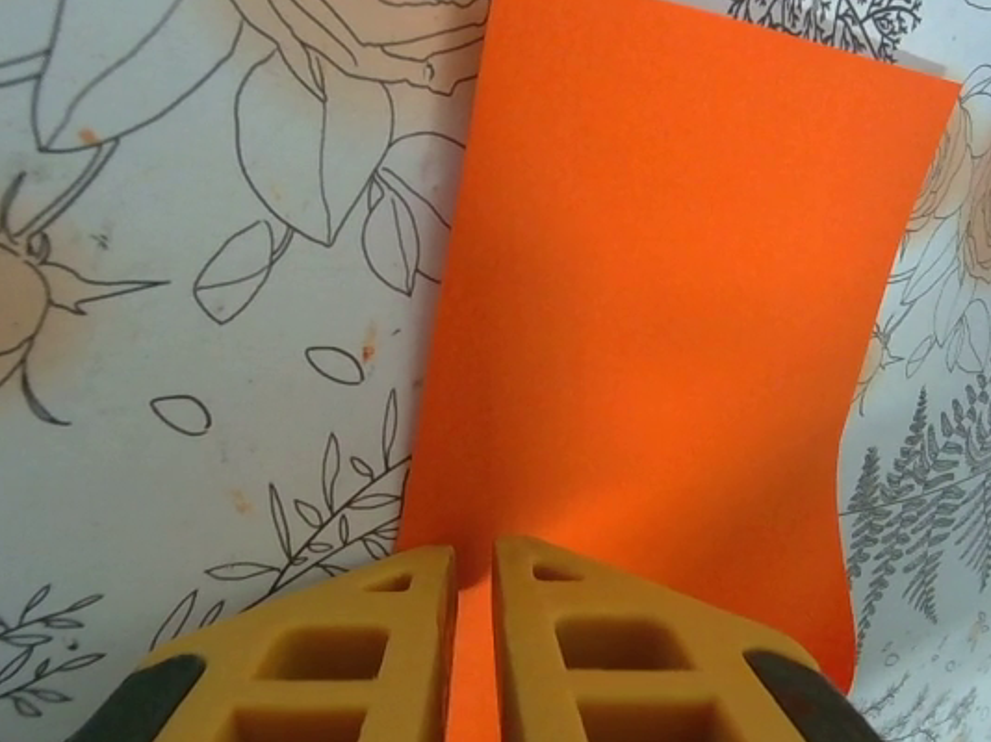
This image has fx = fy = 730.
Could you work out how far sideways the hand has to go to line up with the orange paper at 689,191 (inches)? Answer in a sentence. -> To line the gripper up with the orange paper at 689,191, it needs to move 1.1 inches to the right.
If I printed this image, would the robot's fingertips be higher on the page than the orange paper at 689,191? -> No.
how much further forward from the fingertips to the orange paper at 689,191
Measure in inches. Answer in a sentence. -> Along where the gripper points, the separation between its tips and the orange paper at 689,191 is 0.9 inches.
